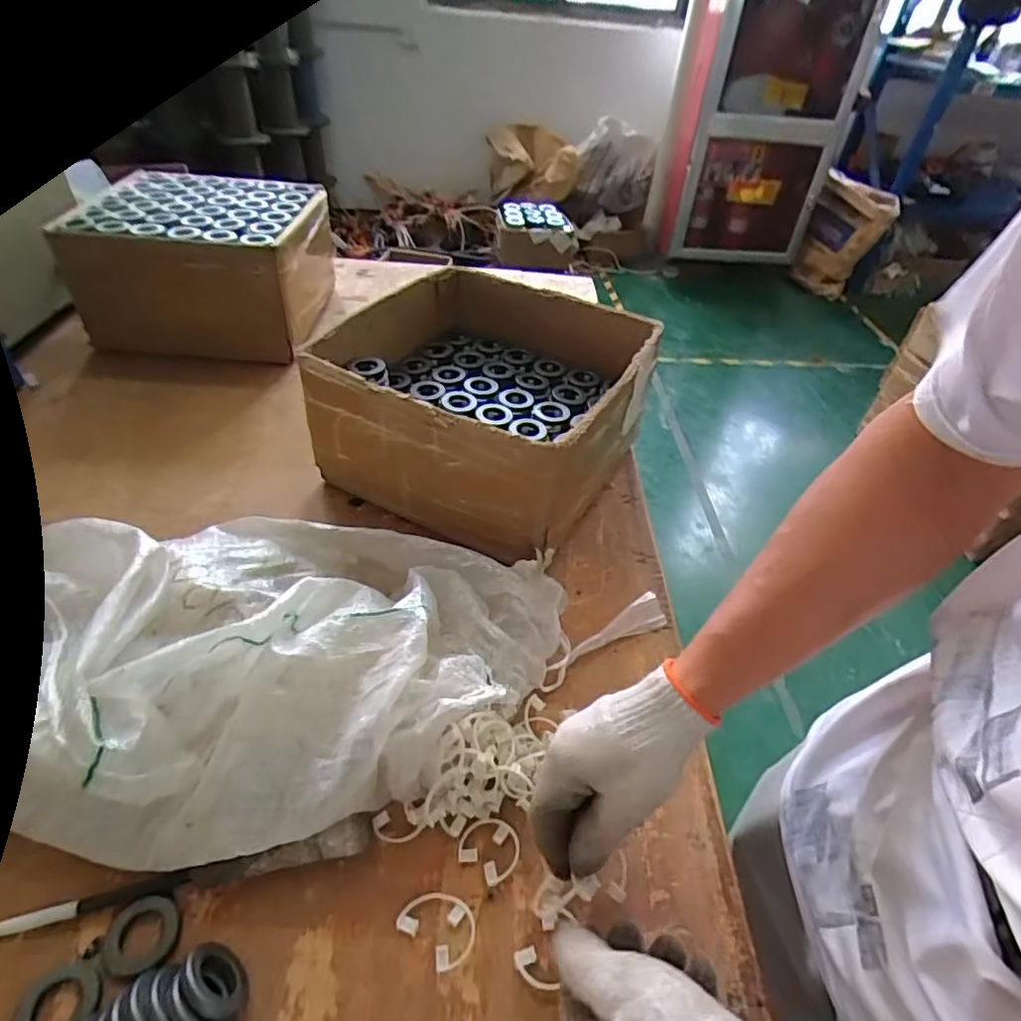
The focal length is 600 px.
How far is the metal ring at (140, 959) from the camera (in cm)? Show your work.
Endpoints: (140, 898), (140, 974)
Physical size ≈ 4.9 cm
Size in the image = 974 − 898 = 76 px
Distance from the camera = focal length × physical size ÷ size in the image = 600 × 4.9 ÷ 76 = 38.7 cm
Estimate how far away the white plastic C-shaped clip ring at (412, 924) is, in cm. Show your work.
Endpoints: (411, 900), (466, 960)
Physical size ≈ 5.5 cm
Size in the image = √((466 − 411)² + (960 − 900)²) = 81 px
Distance from the camera = focal length × physical size ÷ size in the image = 600 × 5.5 ÷ 81 = 40.7 cm
